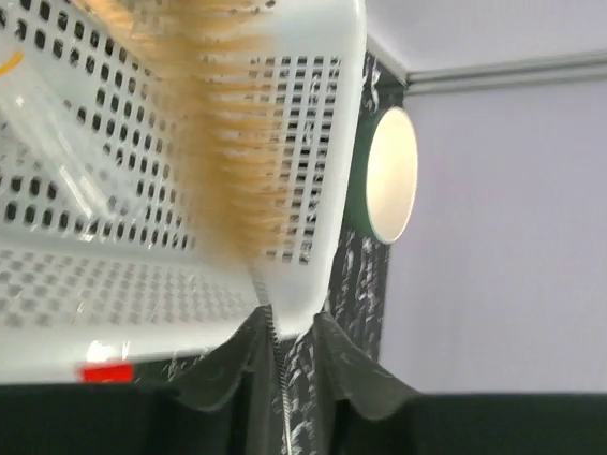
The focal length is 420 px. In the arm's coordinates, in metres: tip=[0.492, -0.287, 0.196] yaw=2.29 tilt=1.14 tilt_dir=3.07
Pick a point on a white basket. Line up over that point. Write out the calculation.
White basket: pixel (57, 294)
Where the gripper would land: (79, 271)
Gap right in the image ≈ -0.025 m
Gap up in the image ≈ -0.004 m
Image right, in the arm's axes = (cos(yaw), sin(yaw)) = (cos(2.29), sin(2.29)) = (-0.659, 0.752)
Image up, in the arm's axes = (-sin(yaw), cos(yaw)) = (-0.752, -0.659)
Move = gap right × image right + gap up × image up = -0.025 × (-0.659, 0.752) + (-0.004) × (-0.752, -0.659) = (0.019, -0.016) m
Goal = tip + move = (0.492, -0.287) + (0.019, -0.016) = (0.511, -0.303) m
Distance to move = √(0.019² + (-0.016)²) = 0.025 m
Lined up to begin with (within 0.02 m)? 0.025 ≥ 0.02, so no
